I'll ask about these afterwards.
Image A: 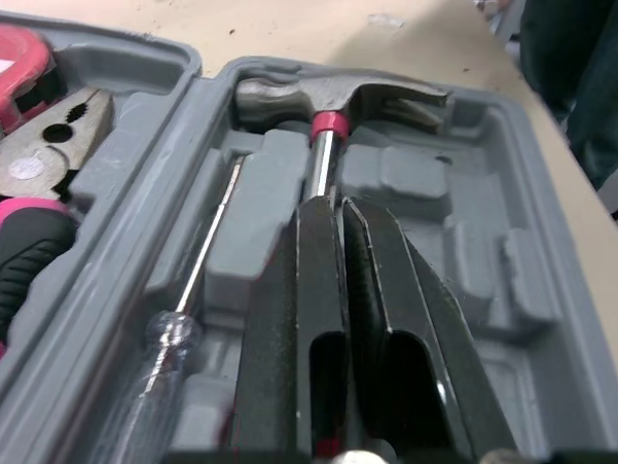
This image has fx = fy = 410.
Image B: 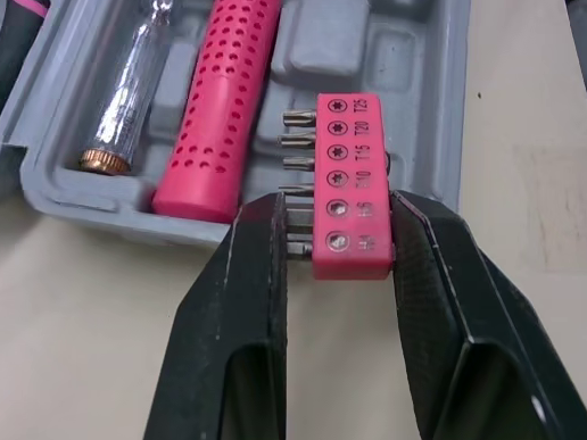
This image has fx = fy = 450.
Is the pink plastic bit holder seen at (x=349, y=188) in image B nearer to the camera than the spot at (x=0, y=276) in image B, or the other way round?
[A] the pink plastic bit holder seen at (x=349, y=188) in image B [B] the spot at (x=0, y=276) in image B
[A] the pink plastic bit holder seen at (x=349, y=188) in image B
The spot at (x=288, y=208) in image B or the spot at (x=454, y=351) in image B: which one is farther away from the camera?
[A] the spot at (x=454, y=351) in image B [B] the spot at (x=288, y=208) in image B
[B] the spot at (x=288, y=208) in image B
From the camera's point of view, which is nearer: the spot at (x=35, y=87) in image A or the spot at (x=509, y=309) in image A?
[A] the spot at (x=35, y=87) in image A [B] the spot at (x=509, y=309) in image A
[B] the spot at (x=509, y=309) in image A
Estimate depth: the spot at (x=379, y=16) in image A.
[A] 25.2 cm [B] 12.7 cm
[A] 25.2 cm
